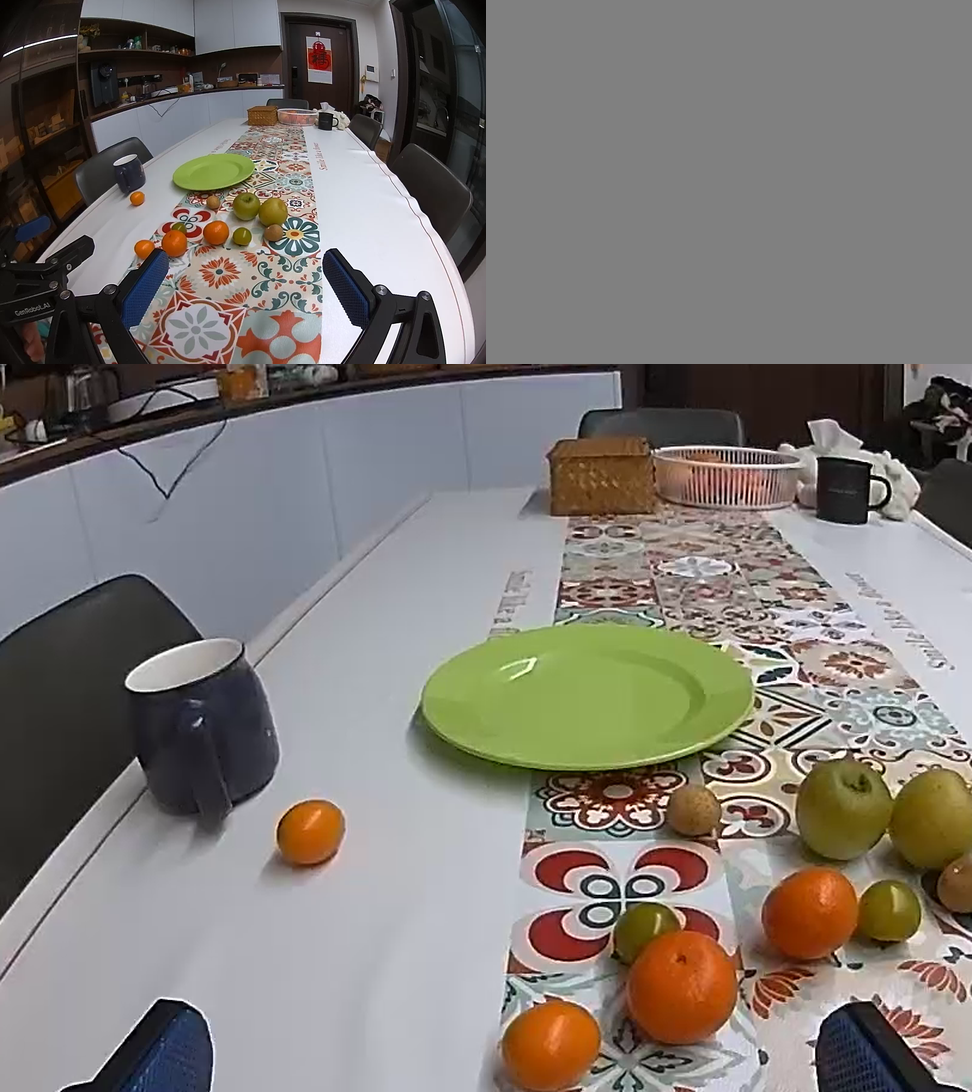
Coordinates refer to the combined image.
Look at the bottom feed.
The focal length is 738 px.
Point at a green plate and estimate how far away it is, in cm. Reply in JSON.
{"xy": [589, 696], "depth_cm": 50.3}
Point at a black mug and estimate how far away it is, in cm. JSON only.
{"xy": [846, 490], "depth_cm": 94.3}
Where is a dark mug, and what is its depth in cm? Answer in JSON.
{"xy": [201, 725], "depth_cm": 37.1}
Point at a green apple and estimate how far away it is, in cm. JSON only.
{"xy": [842, 809], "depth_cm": 31.6}
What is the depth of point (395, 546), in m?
0.963
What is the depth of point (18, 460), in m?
0.834
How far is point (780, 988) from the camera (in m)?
0.279
